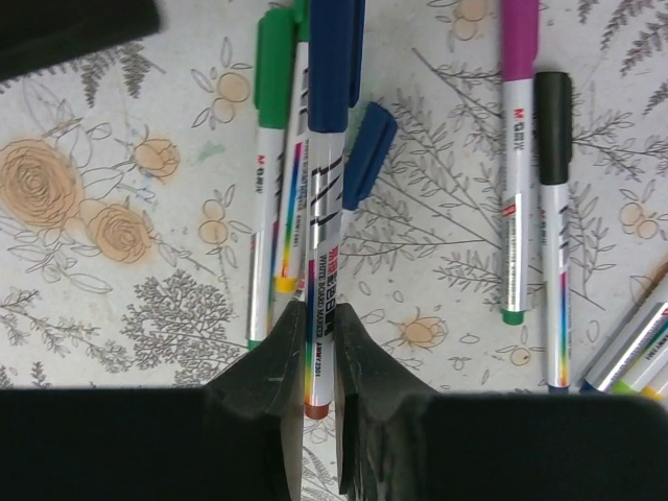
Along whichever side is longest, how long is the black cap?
0.040 m.
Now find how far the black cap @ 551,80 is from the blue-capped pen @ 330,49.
0.095 m.
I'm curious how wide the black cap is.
0.012 m.
